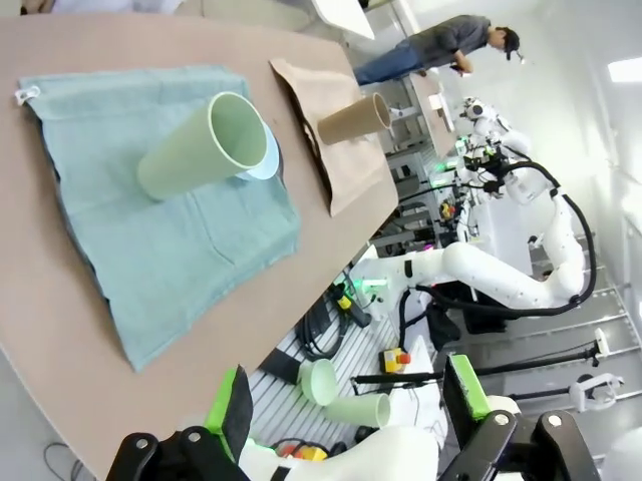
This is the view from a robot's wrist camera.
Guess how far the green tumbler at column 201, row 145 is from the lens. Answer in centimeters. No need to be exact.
34 cm.
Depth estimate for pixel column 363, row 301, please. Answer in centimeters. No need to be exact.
115 cm.
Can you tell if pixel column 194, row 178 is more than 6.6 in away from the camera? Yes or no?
Yes.
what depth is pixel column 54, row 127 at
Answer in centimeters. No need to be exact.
31 cm.
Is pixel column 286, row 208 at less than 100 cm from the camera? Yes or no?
Yes.
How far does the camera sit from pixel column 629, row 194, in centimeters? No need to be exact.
306 cm.
